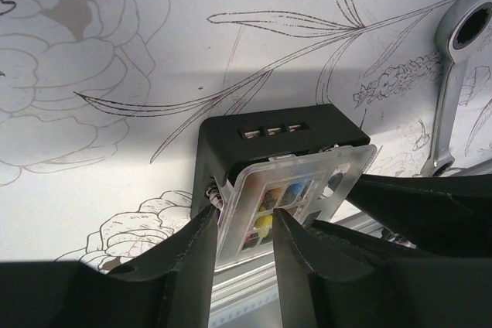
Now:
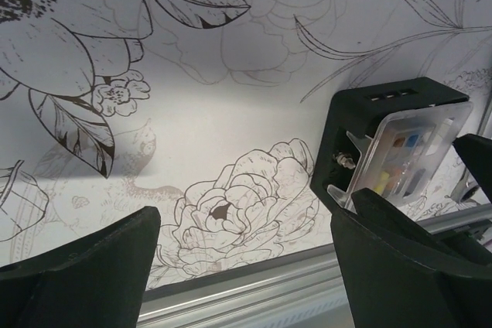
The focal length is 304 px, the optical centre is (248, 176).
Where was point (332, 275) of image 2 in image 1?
hidden
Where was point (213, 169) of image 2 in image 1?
[74, 242]
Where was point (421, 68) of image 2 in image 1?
[317, 83]
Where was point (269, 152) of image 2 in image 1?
[139, 210]
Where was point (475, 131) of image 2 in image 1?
[432, 115]
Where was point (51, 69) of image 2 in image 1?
out of view
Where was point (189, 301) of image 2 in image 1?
hidden
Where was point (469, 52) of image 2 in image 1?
[388, 48]
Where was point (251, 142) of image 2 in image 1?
[106, 211]
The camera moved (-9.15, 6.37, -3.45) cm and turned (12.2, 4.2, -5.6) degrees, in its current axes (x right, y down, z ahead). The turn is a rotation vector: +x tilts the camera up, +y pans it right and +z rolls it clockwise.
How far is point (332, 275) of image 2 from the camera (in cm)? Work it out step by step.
Match in image 1: hidden, so can't triangulate
Depth ≈ 36.8 cm
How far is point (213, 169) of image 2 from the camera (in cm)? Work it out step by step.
Match in image 1: (74, 242)
Lens distortion: small
Corrected for the turn = (74, 242) rotated by (-12.2, -4.2, 5.6) degrees = (20, 298)
Parallax in x = 20 - 213 = -193 px
Pixels from centre = 20 - 248 = -228 px
Depth = (focal length × move right - pixels from centre × move ahead) / parallax = (304 × (-9.15) - (-228) × (-3.45)) / (-193) = (-2781.6 - 786.6) / (-193) = -3568.2 / (-193) = 18.5 cm
